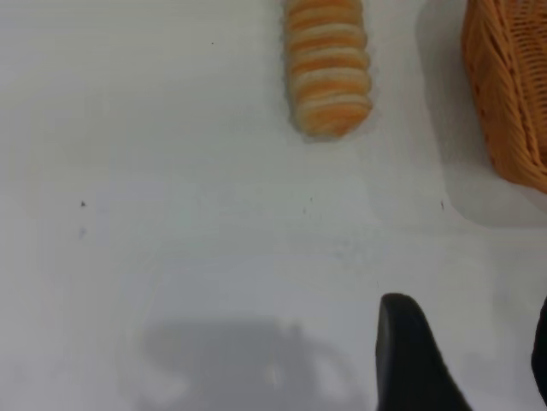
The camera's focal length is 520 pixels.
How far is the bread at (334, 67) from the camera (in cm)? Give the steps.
True size ≈ 6.5 cm
Edge pixels: (284, 69), (369, 66)
Size in pixels = sqrt((369 - 284)^2 + (69 - 66)^2) = 85 px
Distance = focal length * true size / size in pixels = 520 * 6.5 / 85 = 39.8 cm
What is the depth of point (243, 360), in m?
0.371
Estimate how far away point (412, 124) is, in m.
0.425
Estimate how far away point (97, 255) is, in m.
0.380
